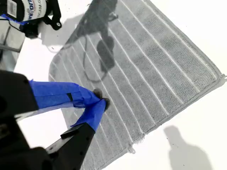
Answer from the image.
I'm trying to figure out how much farther back point (110, 26) is than the towel located at (159, 67). Any idea in metres? Just the number.
0.075

I'm trying to figure out how much farther back point (145, 44) is than point (190, 99). Any idea in metres? Just the number.
0.049

I'm trying to figure out how much farther back point (180, 25) is than point (208, 125). Any idea in metres? Just the number.
0.028

Depth of point (210, 52) from the viewer in metres? Just the number.
0.189

What's the distance to point (216, 47) from the camera position in metres? Just the number.
0.186

